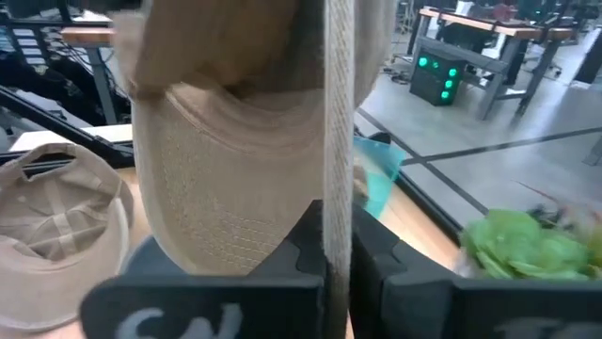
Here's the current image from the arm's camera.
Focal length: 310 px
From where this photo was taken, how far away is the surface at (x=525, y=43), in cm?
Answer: 293.8
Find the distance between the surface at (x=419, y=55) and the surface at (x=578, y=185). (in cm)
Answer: 199.3
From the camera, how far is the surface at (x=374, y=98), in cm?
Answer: 339.3
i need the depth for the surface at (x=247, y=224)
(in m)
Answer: 0.162
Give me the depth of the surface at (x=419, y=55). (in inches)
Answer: 135.8
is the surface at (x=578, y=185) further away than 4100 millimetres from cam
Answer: no
